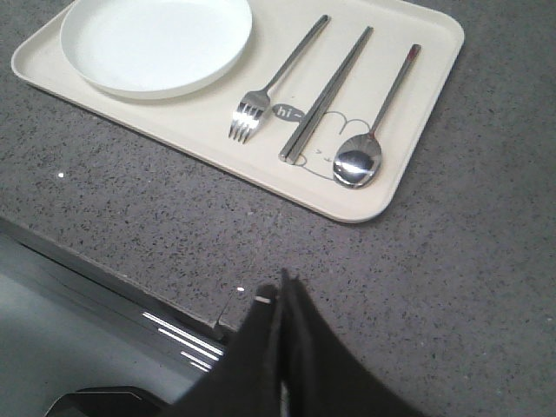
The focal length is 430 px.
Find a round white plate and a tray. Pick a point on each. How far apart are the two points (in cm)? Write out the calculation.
Round white plate: at (137, 48), depth ≈ 42.4 cm
Tray: at (192, 122), depth ≈ 37.8 cm
Gap across the image ≈ 10.1 cm
Depth gap = 42.4 − 37.8 = 4.6 cm
Distance = √(gap across the image² + depth gap²) = √(10.1² + 4.6²) = 11.1 cm
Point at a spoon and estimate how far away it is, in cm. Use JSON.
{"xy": [358, 158], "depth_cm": 34.6}
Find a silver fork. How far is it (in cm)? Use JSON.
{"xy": [255, 102], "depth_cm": 37.2}
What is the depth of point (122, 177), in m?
0.349
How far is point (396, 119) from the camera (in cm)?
38.0
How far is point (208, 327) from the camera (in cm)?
29.3
